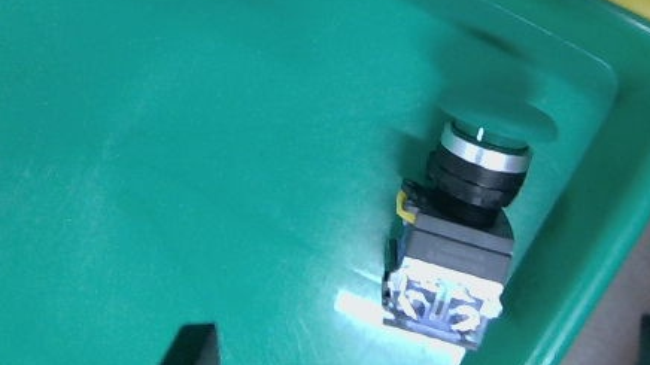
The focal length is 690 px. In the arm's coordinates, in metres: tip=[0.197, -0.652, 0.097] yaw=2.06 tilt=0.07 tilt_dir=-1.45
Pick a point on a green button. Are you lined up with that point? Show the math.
Green button: at (468, 227)
Spot straight below the gripper: (423, 255)
Gap right in the image ~ 0.015 m
Gap up in the image ~ 0.009 m
Image right, in the arm's axes = (cos(yaw), sin(yaw)) = (cos(2.06), sin(2.06)) = (-0.470, 0.883)
Image up, in the arm's axes = (-sin(yaw), cos(yaw)) = (-0.883, -0.470)
Move = gap right * image right + gap up * image up = 0.015 * (-0.470, 0.883) + 0.009 * (-0.883, -0.470) = (-0.015, 0.009) m
Target = tip + move = (0.197, -0.652) + (-0.015, 0.009) = (0.182, -0.643) m
Length of the move = sqrt((-0.015)**2 + 0.009**2) = 0.017 m
Lined up (within 0.02 m)? 0.017 < 0.02, so yes
